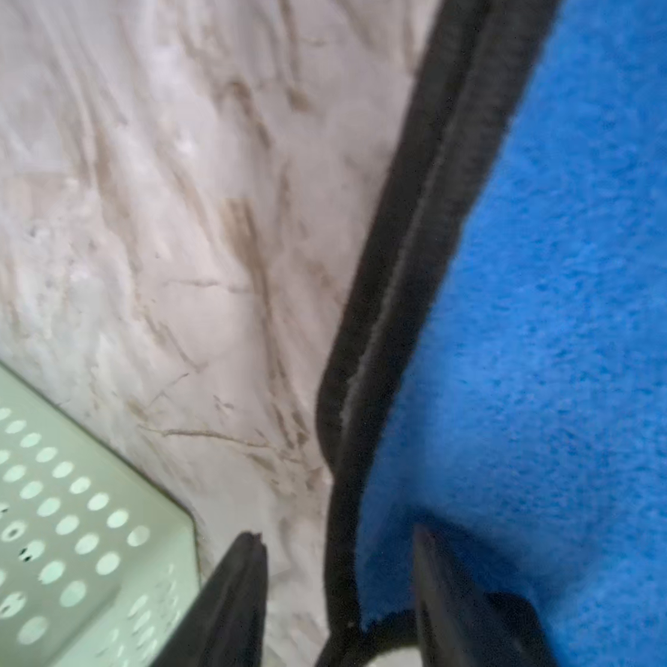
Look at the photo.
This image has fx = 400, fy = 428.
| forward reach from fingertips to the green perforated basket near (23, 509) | 7 cm |
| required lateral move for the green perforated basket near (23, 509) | left |
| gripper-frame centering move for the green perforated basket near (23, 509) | 15 cm left and 7 cm down |
